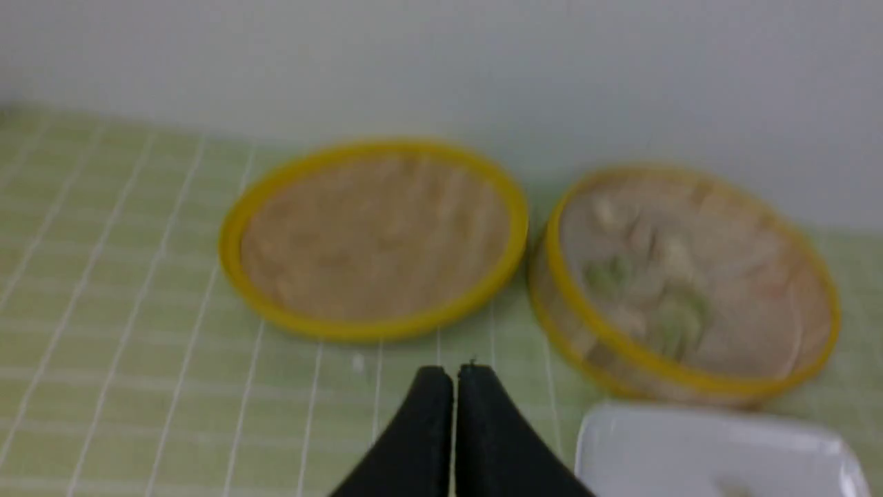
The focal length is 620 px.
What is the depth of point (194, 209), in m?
0.550
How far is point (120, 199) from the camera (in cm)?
54.3
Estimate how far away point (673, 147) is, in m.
0.627
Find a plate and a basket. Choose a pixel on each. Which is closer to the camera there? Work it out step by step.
Plate: at (657, 451), depth: about 47.7 cm
Basket: at (749, 326), depth: about 54.6 cm
Comparison: 47.7 < 54.6
Answer: plate
